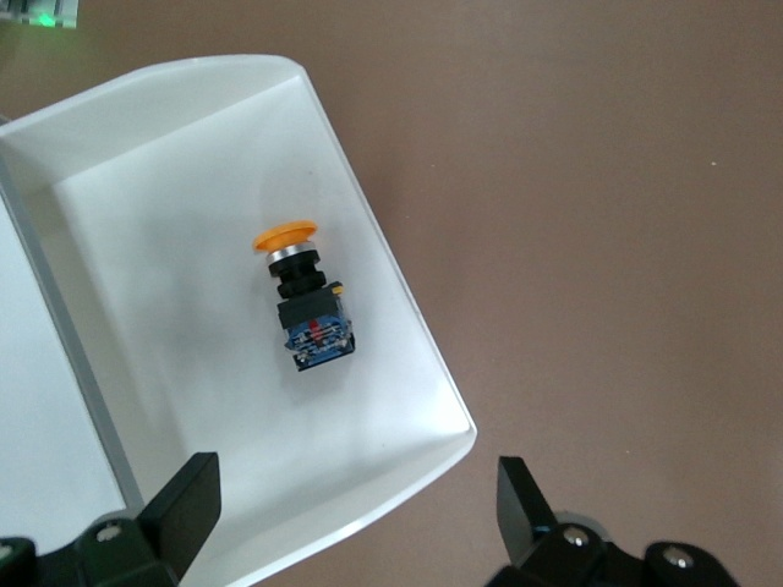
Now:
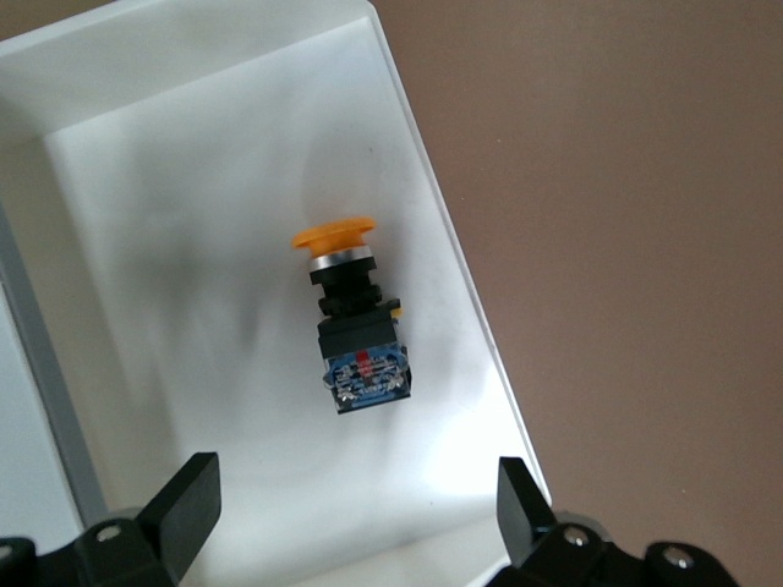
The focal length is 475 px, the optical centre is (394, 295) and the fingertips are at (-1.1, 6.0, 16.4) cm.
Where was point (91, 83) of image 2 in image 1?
[91, 140]
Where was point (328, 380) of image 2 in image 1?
[288, 345]
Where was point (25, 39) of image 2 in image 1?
[43, 112]
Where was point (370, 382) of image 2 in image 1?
[320, 343]
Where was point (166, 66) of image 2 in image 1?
[147, 124]
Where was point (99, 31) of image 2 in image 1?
[96, 102]
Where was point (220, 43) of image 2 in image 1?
[187, 104]
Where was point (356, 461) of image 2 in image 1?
[317, 412]
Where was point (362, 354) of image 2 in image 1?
[313, 322]
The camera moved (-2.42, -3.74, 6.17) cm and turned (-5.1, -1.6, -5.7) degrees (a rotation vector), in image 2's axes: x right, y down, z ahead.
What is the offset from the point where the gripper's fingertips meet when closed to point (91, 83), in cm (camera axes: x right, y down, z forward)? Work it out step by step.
In image 1: (91, 140)
Lens distortion: small
Without the rotation = (91, 140) rotated by (5.1, 1.6, 5.7) degrees = (118, 65)
Shift in x = 118 - 91 = 27 px
Pixels from centre = 118 - 394 = -276 px
Depth = (focal length × move right - pixels from centre × move ahead) / shift = (475 × (-2.42) - (-276) × 6.17) / 27 = (-1149.5 - (-1702.92)) / 27 = 553.42 / 27 = 20.5 cm
Right of the camera ≈ -13.3 cm
Down from the camera ≈ -9.2 cm
From the fingertips = (right, down, depth) - fingertips = (-13.3, -9.2, 20.5) - (-1.1, 6.0, 16.4) = (-12.2, -15.2, 4.1) cm
Between the fingers? no
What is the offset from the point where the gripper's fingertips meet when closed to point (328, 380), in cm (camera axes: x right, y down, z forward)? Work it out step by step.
In image 1: (288, 345)
Lens distortion: small
Without the rotation = (288, 345) rotated by (5.1, 1.6, 5.7) degrees = (300, 292)
Shift in y = 292 - 380 = -88 px
Pixels from centre = 292 - 295 = -3 px
Depth = (focal length × move down - pixels from centre × move ahead) / shift = (475 × (-3.74) - (-3) × 6.17) / (-88) = (-1776.5 - (-18.51)) / (-88) = -1757.99 / (-88) = 20.0 cm
Right of the camera = (x - centre x) × depth / focal length = (328 - 394) × 20.0 / 475 = -2.8 cm
Down from the camera = (y - centre y) × depth / focal length = (380 - 295) × 20.0 / 475 = 3.6 cm
From the fingertips = (right, down, depth) - fingertips = (-2.8, 3.6, 20.0) - (-1.1, 6.0, 16.4) = (-1.7, -2.4, 3.6) cm
Between the fingers? no
